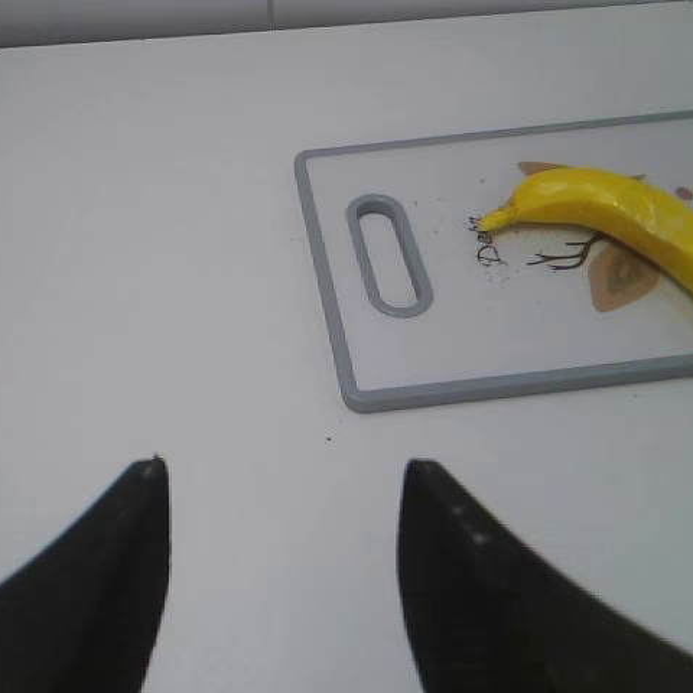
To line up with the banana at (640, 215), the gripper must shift right.
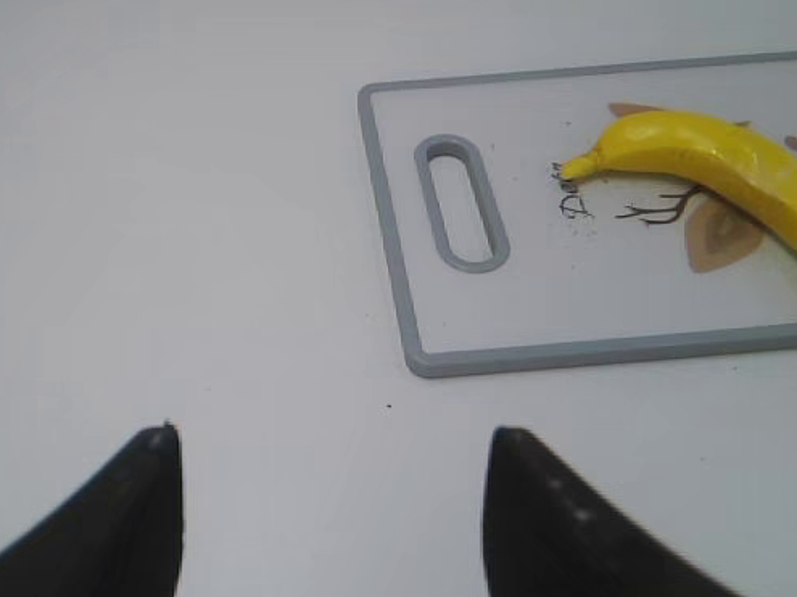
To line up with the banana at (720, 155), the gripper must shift right.
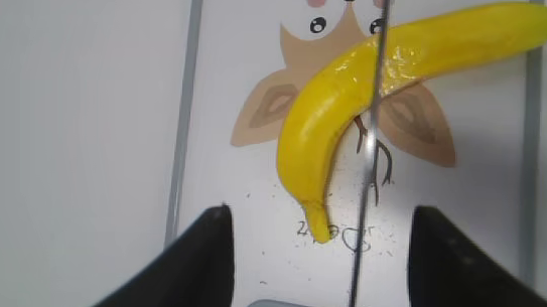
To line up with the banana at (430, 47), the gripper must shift right.
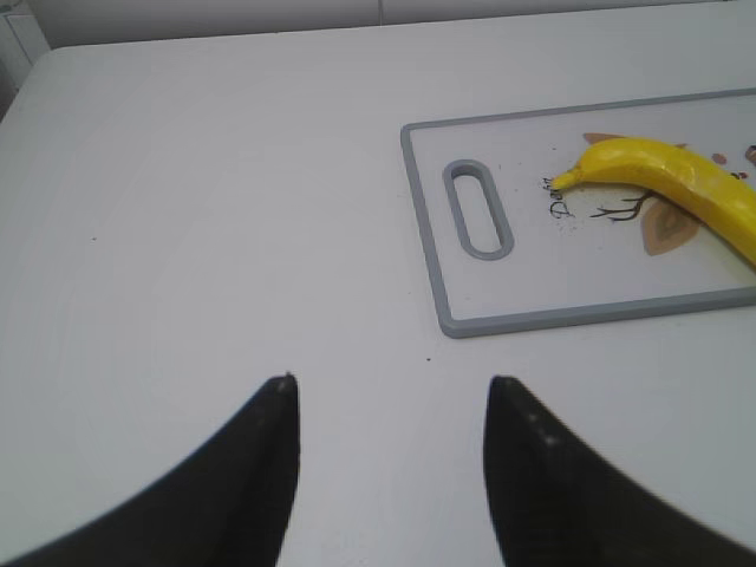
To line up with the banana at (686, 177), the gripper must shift right.
